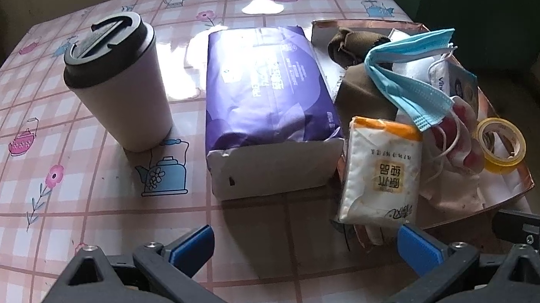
[request] Please check if the box seen at <272, 125>'s width goes beyond 20 cm.
1: No
2: Yes
[reply] 1
[request] Calculate the distance from the box seen at <272, 125> to the tape roll seen at <501, 127>.
1: 51.6 cm
2: 112.0 cm
3: 11.0 cm
4: 23.8 cm
[reply] 4
[request] What's the z-distance of the cup seen at <112, 70> from the camera?
1: 28.5 cm
2: 50.6 cm
3: 16.1 cm
[reply] 3
[request] Which is the closer of the two, the light blue face mask seen at <424, 103> or the tape roll seen at <501, 127>?
1: the light blue face mask
2: the tape roll
[reply] 1
[request] what is distance between the cup seen at <112, 70> and the light blue face mask seen at <424, 103>
1: 7.6 cm
2: 4.3 cm
3: 13.4 cm
4: 23.6 cm
[reply] 4
